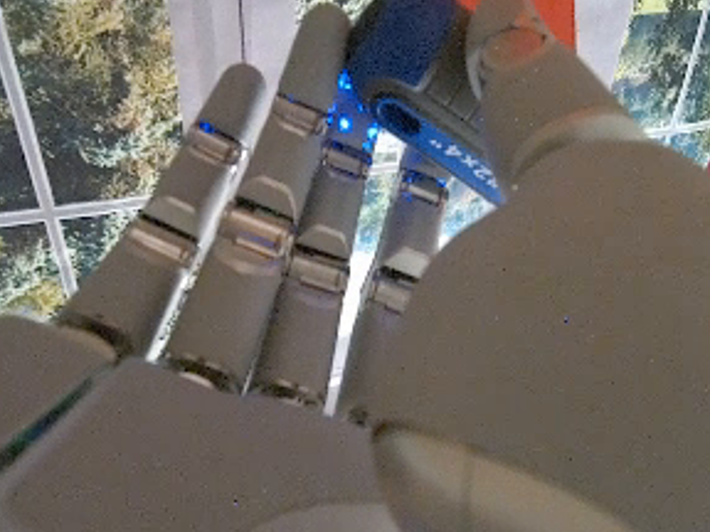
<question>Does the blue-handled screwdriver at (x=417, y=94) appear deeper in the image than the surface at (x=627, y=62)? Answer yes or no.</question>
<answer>No.</answer>
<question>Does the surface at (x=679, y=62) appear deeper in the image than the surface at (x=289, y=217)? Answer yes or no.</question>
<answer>Yes.</answer>
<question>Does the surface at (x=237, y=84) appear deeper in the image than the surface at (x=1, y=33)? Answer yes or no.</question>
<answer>No.</answer>
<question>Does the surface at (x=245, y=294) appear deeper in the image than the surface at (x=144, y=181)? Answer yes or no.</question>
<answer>No.</answer>
